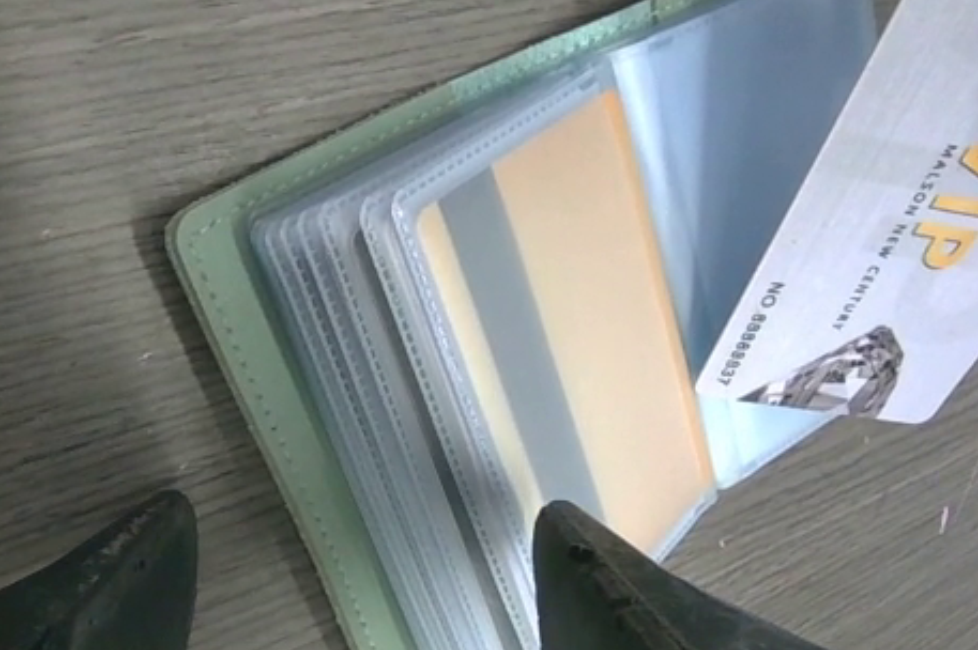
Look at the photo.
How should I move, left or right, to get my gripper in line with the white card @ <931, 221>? Looks like right.
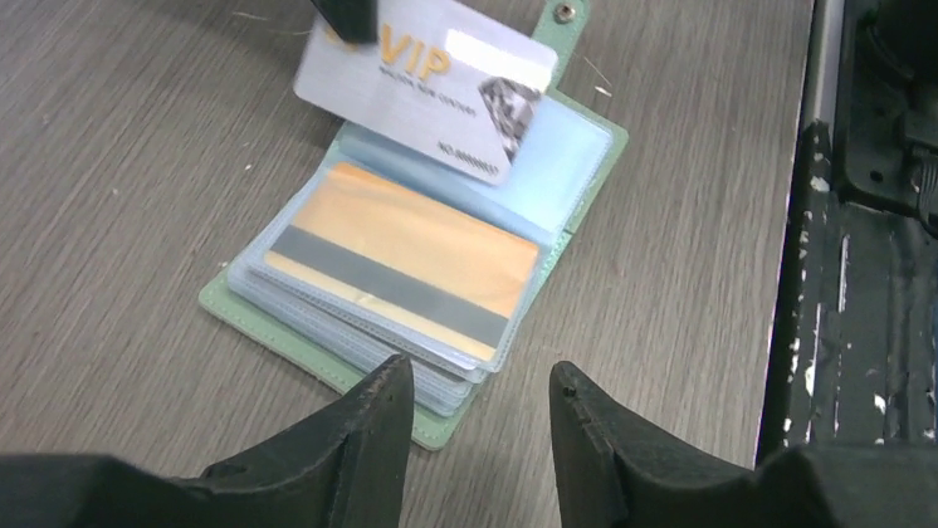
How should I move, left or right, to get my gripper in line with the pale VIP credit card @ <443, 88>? Looks like left.
